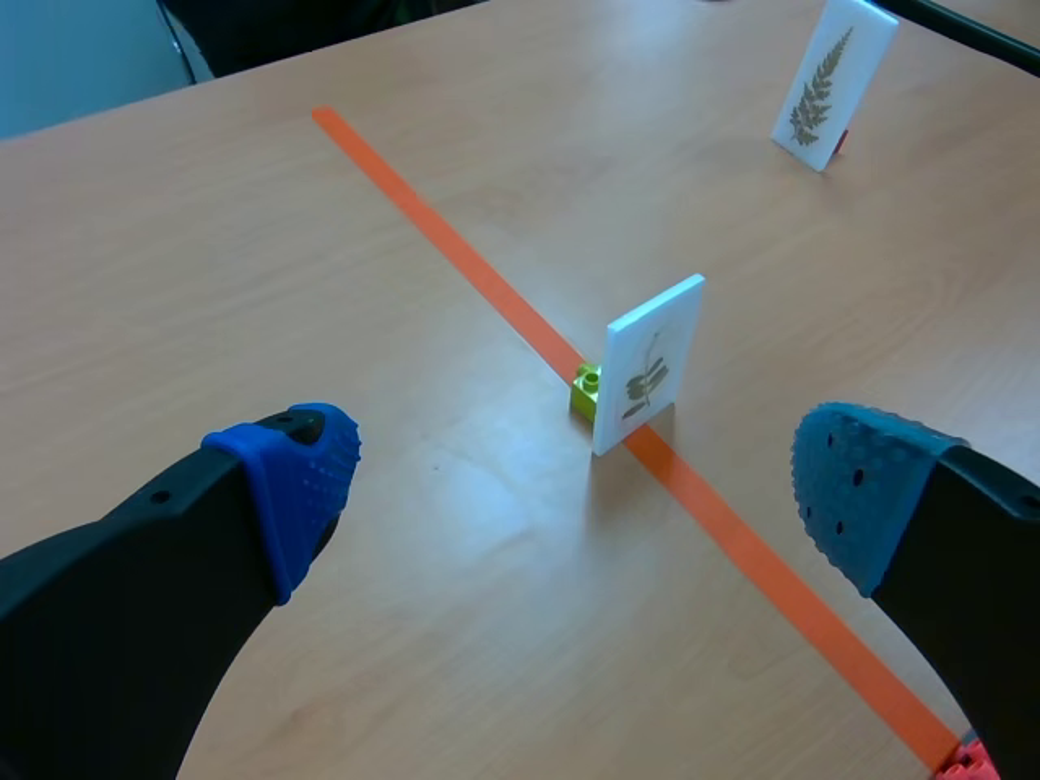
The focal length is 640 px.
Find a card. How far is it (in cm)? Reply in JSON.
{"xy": [853, 33], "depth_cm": 44.5}
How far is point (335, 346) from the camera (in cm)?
37.8
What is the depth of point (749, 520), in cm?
32.1
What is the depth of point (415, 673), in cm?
27.7
